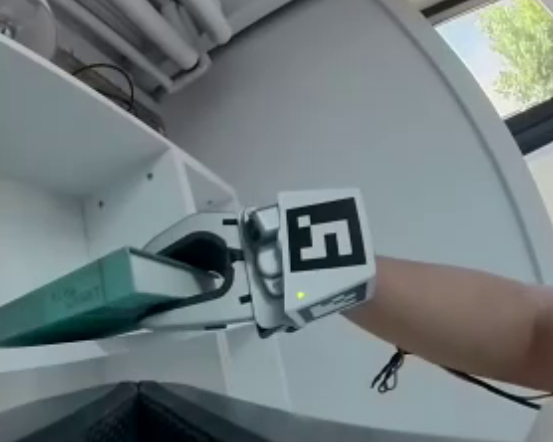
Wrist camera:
1. What's the camera depth reading for the spot at (168, 60) (inches)? Tell me briefly.
The spot at (168, 60) appears at a camera distance of 41.5in.
2. Estimate depth: the spot at (110, 391). [inches] Tell me briefly.
From where the picture was taken, the spot at (110, 391) is about 3.1in away.
3. Please report the distance between the lens and the spot at (243, 271). [inches] Tell me briefly.
Along the camera's viewing axis, the spot at (243, 271) is 9.7in out.
4. Find the depth of the spot at (120, 257). [inches] Tell me briefly.
Measured from the camera, the spot at (120, 257) is 7.1in away.
